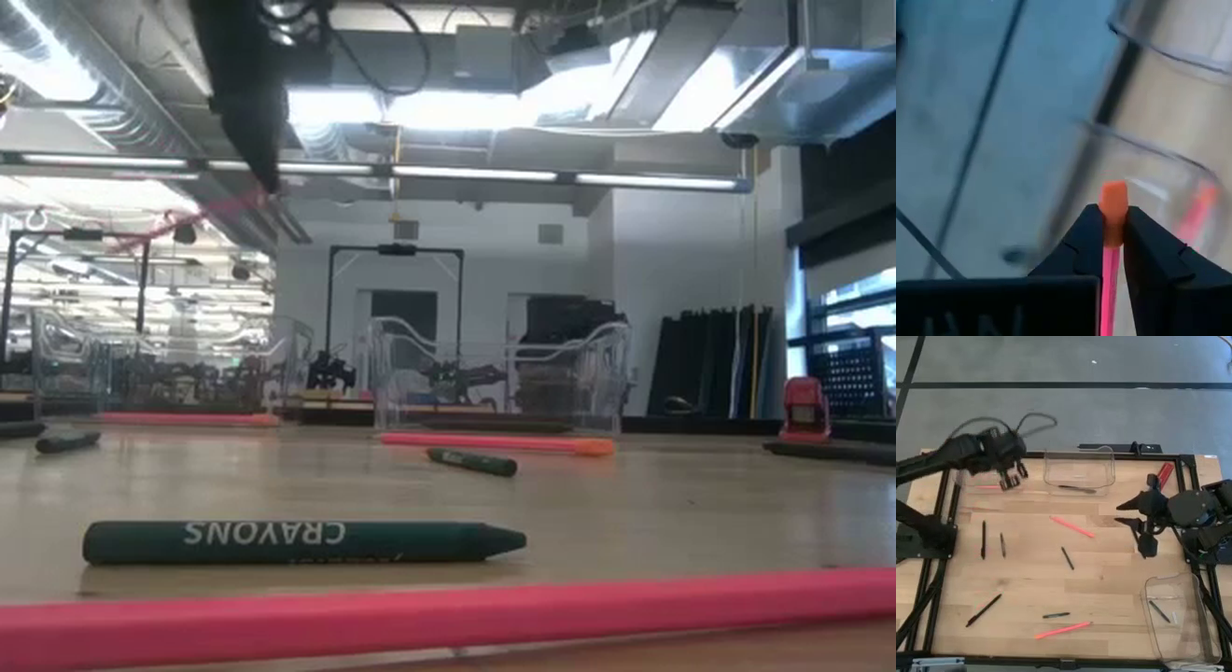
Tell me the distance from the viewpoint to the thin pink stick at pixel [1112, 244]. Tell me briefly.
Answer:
7.4 cm, roughly.
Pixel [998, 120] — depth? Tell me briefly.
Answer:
184.3 cm or so.
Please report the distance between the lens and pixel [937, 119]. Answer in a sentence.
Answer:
Its depth is about 220.6 cm.
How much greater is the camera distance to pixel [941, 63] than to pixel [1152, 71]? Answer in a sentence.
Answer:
I'd say 187.9 cm.
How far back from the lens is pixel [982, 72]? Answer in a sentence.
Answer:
It's roughly 195.8 cm from the lens.
